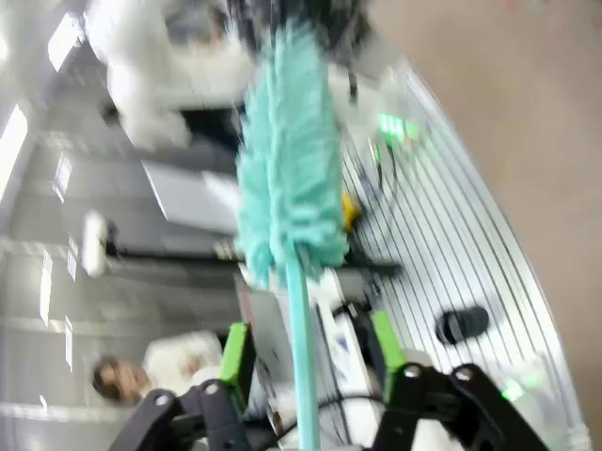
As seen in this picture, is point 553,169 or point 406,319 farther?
point 406,319

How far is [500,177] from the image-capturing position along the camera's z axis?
1.644 ft

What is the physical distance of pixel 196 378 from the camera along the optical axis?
1.434 metres

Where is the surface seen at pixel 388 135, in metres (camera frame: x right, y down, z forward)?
(0.227, -0.244, 0.791)

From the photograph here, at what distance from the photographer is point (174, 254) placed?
0.466 metres

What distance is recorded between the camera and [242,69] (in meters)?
0.618

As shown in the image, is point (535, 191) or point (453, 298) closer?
point (535, 191)

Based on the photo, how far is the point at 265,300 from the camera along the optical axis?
1.054 m

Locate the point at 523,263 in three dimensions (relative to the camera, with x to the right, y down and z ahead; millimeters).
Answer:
(361, 44, 456)

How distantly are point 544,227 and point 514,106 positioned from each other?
0.211 m

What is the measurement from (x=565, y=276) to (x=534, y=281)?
61 millimetres

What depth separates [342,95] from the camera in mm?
685

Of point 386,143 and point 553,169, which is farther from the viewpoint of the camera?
point 386,143

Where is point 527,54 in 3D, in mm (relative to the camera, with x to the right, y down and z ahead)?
(391, -306, 421)

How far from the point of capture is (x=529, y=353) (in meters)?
0.418

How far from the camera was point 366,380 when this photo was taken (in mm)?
671

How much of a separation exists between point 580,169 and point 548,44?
0.218m

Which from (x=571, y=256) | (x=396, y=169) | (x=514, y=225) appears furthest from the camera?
(x=396, y=169)

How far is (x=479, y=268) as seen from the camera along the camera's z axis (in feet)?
1.761

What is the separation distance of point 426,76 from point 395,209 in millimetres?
320

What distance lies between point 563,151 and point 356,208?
565mm

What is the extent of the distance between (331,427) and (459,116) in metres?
0.766

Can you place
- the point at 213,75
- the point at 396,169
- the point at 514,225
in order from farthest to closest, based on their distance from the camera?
1. the point at 396,169
2. the point at 213,75
3. the point at 514,225
